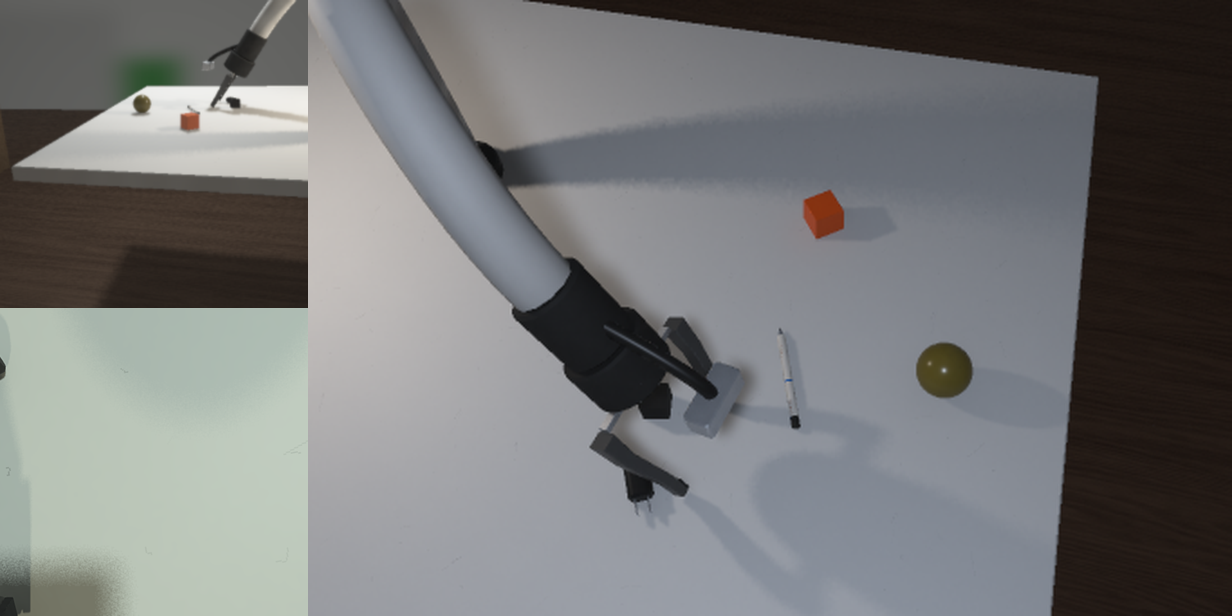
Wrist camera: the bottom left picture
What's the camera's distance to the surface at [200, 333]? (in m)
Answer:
Approximately 0.121 meters.
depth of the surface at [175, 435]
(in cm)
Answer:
11.7 centimeters, roughly.
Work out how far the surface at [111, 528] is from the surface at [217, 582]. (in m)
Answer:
The distance is about 0.035 meters.
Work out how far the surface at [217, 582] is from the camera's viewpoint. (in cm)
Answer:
Around 11.1 centimeters.
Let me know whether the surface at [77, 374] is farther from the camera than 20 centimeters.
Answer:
No.
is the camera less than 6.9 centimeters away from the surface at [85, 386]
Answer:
No.
